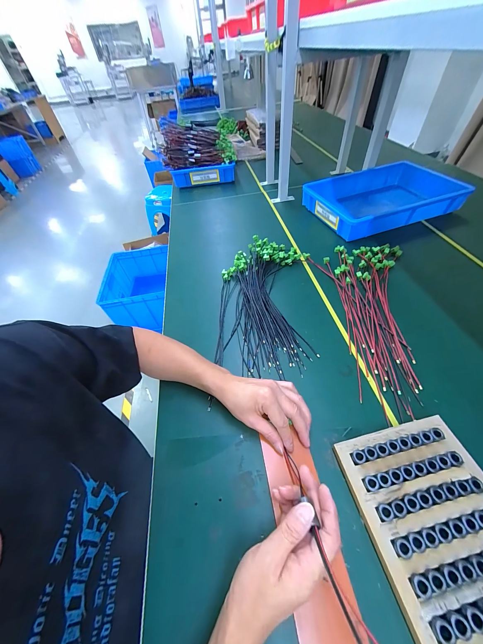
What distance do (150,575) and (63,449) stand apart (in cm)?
20.4

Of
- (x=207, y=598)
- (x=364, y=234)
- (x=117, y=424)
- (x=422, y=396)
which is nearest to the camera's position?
(x=207, y=598)

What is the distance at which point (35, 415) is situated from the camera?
23.7 cm

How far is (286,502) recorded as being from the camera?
0.948ft

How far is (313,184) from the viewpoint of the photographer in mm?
818

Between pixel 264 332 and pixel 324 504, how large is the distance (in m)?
0.313

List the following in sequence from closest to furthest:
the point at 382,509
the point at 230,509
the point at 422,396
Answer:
the point at 382,509 < the point at 230,509 < the point at 422,396

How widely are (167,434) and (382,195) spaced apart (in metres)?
1.044

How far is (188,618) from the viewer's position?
0.258 m

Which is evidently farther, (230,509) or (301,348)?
(301,348)

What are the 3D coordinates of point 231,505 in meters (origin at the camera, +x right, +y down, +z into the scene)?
(-0.014, 0.260, 0.329)

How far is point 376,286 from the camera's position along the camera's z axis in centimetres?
56.8

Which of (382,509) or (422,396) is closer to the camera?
(382,509)

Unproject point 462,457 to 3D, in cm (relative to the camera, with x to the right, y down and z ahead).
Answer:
(30.3, 18.6, 31.9)

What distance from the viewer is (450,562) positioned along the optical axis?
260 mm

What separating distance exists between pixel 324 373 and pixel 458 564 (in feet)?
0.873

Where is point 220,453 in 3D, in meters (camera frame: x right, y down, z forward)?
(-0.034, 0.210, 0.372)

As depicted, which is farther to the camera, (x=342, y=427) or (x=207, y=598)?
(x=342, y=427)

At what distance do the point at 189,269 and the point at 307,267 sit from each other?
13.33 inches

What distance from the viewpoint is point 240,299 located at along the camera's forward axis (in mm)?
579

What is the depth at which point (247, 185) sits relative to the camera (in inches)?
37.86

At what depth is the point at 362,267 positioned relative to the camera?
2.006 ft

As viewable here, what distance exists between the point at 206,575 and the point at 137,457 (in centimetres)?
17.8
